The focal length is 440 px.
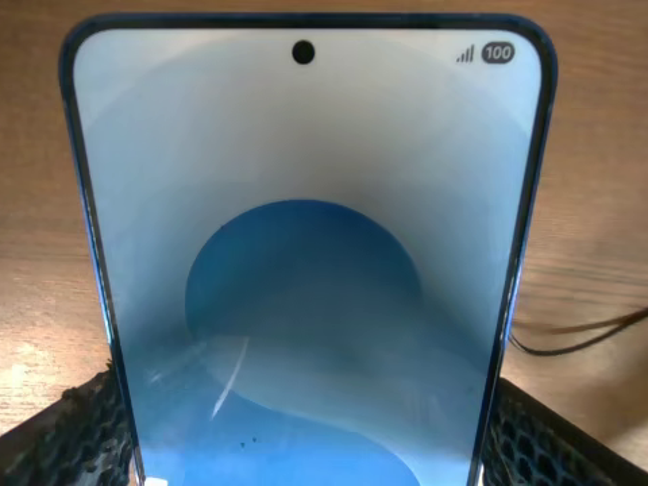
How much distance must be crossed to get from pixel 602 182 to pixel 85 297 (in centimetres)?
40.4

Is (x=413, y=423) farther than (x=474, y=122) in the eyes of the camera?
Yes

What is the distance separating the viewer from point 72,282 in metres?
0.333

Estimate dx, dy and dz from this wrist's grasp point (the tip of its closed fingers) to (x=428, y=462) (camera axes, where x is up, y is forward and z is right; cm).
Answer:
(-1.4, 0.1, 2.6)

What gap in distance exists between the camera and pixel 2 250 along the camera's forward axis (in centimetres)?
32.5

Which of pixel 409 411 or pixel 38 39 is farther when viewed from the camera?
pixel 38 39

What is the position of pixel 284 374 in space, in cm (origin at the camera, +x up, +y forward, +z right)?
(-2.7, 8.9, -0.8)

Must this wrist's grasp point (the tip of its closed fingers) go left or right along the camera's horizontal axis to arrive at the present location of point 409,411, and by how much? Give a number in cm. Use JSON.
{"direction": "right", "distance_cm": 2.1}

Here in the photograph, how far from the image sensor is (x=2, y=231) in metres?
0.321

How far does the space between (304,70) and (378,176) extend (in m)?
0.021

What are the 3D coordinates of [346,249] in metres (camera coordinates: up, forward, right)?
(-0.001, 0.080, 0.004)

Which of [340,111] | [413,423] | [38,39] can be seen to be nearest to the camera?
[340,111]

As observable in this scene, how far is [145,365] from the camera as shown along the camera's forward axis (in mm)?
87

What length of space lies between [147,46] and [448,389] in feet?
0.276

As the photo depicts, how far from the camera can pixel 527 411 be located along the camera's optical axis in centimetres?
8.1

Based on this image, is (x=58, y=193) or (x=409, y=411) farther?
(x=58, y=193)

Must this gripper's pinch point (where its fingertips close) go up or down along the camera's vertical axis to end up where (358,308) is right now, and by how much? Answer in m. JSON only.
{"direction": "up", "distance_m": 0.021}

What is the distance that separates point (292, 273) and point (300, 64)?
3.6 cm

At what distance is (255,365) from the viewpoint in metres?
0.088

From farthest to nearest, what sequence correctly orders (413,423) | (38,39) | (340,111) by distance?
(38,39) → (413,423) → (340,111)

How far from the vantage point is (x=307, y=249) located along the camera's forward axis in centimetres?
8.0

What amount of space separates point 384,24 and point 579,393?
0.406 m

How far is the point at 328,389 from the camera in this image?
0.295 ft

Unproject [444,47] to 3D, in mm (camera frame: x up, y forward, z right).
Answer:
(31, 69, 19)

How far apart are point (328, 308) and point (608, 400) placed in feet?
1.320

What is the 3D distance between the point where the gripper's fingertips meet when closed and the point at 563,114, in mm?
309

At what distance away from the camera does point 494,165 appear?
0.075m
